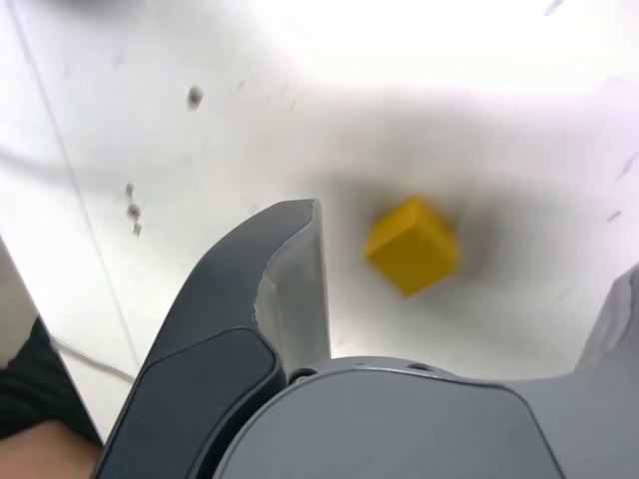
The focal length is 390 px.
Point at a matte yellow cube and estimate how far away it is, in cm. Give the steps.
Position in the image: (411, 246)
Edges: (383, 217), (442, 277)
Apparent size = √((442 − 383)² + (277 − 217)²) = 84 px
Actual size ≈ 5.3 cm
Depth = focal length × actual size ÷ apparent size = 390 × 5.3 ÷ 84 = 24.6 cm
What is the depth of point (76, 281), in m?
0.38
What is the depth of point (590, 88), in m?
0.20
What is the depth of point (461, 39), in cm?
19.6
